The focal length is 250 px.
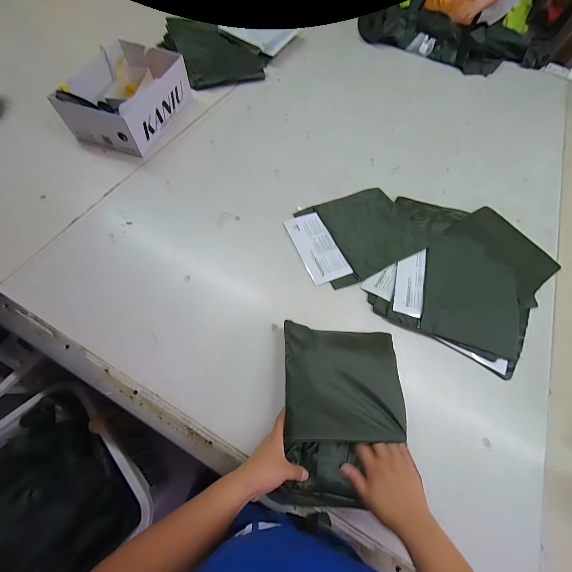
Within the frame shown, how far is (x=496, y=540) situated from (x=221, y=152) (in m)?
1.144

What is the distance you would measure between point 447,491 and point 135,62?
1534mm

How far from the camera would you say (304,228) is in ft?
2.273

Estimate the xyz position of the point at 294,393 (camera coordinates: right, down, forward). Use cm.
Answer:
(1.4, 18.9, 43.8)

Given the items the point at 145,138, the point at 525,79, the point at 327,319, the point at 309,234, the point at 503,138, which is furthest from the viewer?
the point at 525,79

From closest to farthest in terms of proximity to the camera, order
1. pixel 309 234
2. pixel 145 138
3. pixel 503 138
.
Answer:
1. pixel 309 234
2. pixel 145 138
3. pixel 503 138

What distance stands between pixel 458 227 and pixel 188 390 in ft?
2.661

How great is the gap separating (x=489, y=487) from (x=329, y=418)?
1.217 ft

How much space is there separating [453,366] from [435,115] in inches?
39.40

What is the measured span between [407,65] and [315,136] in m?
0.721

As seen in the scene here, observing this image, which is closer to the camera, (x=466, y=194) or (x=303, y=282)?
(x=303, y=282)

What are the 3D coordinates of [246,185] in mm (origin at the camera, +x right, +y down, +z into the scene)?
(-122, -309, 770)

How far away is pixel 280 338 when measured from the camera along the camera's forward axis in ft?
1.829

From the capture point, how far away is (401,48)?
1.191 metres

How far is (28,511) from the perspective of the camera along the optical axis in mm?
743

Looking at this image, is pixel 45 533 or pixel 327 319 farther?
pixel 45 533

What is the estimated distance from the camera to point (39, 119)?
2.700 feet

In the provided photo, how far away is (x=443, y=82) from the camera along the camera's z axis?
1.111m

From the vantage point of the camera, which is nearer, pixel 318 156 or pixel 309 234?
pixel 309 234

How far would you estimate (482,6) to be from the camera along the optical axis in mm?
1274

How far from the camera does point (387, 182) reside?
2.655ft

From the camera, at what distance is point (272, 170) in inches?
31.64

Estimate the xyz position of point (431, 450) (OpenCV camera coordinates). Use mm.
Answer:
(300, 338, 513)
